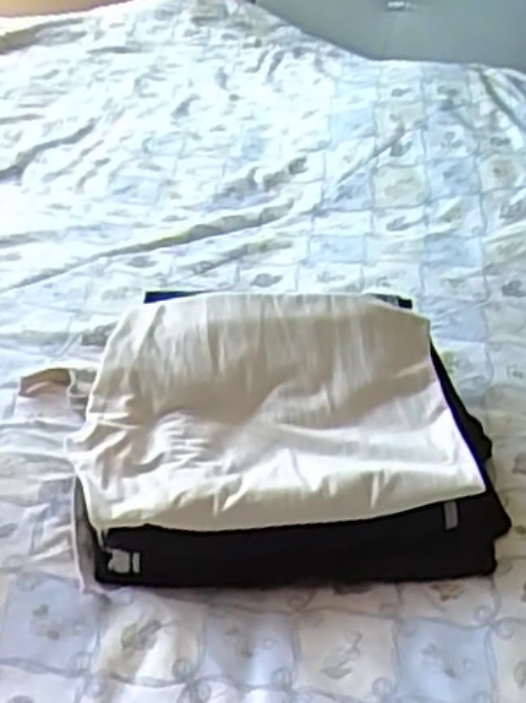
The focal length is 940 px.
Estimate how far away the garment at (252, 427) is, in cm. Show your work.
Edge pixels: (68, 456), (457, 424)
Physical size ~ 31.8 cm
Size in the image = sqrt((457 - 68)**2 + (456 - 424)**2) = 390 px
Depth = focal length * physical size / size in the image = 940 * 31.8 / 390 = 76.6 cm
